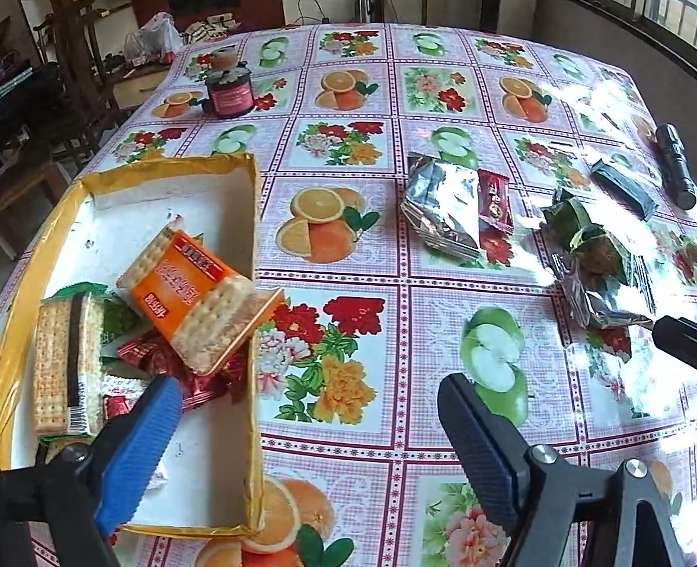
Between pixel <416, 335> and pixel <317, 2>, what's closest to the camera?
pixel <416, 335>

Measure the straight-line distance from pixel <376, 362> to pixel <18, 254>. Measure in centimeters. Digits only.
160.0

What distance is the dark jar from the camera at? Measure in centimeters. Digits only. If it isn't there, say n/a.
38.1

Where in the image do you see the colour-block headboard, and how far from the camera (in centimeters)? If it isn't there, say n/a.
n/a

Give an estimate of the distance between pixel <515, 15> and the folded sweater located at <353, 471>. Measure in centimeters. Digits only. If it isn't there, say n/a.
n/a

